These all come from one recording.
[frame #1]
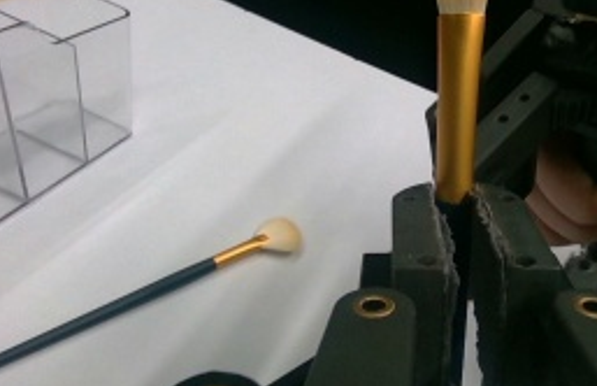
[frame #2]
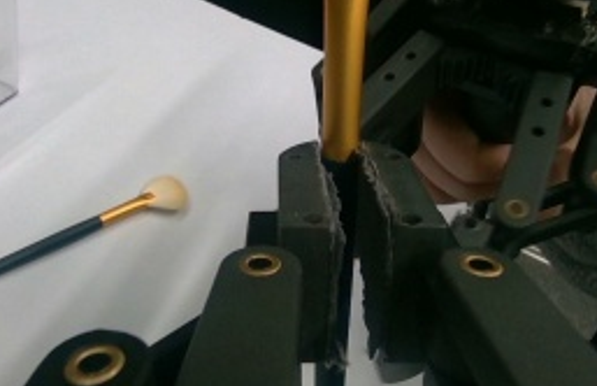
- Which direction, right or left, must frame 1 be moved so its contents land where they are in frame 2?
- Left
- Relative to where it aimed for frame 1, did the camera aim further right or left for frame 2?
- Right
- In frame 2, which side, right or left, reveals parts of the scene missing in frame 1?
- Right
